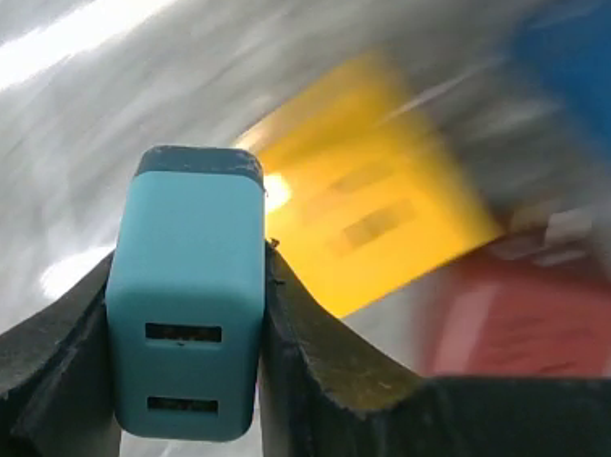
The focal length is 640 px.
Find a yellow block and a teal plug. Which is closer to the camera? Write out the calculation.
Yellow block: pixel (374, 197), depth ≈ 18.0 cm
Teal plug: pixel (185, 318), depth ≈ 10.1 cm
Depths: 10.1 < 18.0
Closer: teal plug
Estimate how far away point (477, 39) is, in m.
0.216
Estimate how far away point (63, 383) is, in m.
0.073
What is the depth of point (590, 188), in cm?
22.7
